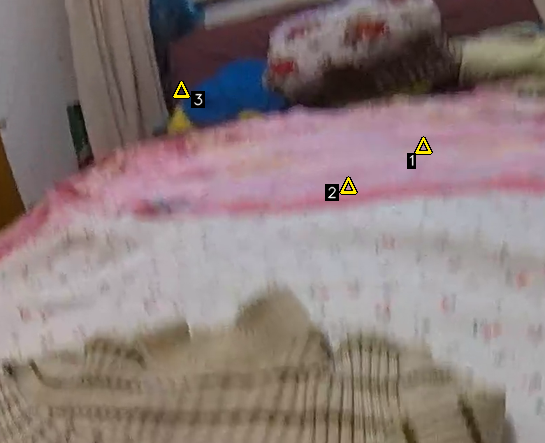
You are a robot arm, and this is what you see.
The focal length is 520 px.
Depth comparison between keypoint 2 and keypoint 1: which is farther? keypoint 1
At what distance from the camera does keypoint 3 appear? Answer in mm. 2335 mm
